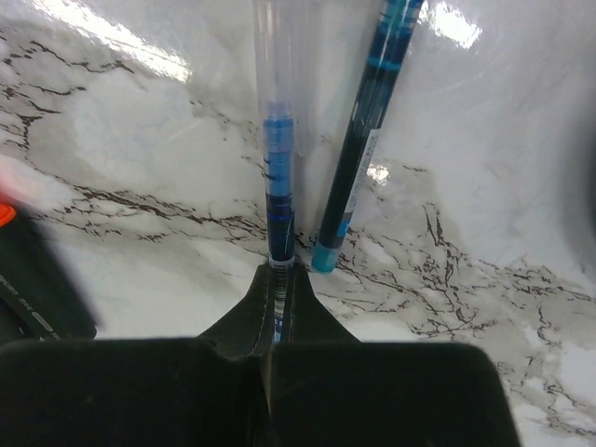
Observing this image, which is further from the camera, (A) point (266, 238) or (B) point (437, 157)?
(A) point (266, 238)

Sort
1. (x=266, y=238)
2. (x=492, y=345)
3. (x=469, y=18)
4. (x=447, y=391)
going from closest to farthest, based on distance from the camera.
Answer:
1. (x=447, y=391)
2. (x=469, y=18)
3. (x=266, y=238)
4. (x=492, y=345)

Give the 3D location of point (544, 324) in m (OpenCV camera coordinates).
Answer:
(0.112, 0.045, 0.166)

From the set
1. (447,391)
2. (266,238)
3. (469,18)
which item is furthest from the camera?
(266,238)

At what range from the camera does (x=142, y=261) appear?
0.498ft

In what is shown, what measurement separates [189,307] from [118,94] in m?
0.097

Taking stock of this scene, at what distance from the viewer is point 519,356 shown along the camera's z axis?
18.1cm

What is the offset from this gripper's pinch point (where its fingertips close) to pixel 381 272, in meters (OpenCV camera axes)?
(0.039, 0.000, 0.001)

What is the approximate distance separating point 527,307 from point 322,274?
0.095m

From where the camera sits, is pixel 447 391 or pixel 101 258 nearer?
pixel 447 391

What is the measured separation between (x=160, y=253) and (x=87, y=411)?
0.409ft

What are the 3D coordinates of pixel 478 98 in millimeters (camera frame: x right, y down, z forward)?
(52, -37, 106)

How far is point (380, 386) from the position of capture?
3.2 cm

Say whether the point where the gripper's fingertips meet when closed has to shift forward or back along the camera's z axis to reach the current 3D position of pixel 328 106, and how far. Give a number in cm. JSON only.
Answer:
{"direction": "back", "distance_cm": 3.9}

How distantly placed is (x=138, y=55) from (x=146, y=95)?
0.037ft

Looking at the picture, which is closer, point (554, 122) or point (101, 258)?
point (554, 122)

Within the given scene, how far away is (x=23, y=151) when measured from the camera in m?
0.123

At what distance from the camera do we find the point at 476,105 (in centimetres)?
10.8

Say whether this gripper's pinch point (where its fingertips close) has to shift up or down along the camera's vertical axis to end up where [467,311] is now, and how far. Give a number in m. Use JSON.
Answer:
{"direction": "down", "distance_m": 0.019}

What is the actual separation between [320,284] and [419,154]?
0.068m

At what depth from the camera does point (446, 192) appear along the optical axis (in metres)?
0.126

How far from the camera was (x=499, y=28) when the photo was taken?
9.5cm

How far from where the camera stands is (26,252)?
137 millimetres

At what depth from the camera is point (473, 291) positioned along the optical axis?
0.155m

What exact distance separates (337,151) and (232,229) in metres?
0.050

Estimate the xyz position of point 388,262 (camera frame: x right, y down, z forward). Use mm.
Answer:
(35, 15, 146)

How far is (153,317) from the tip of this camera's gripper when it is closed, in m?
0.073
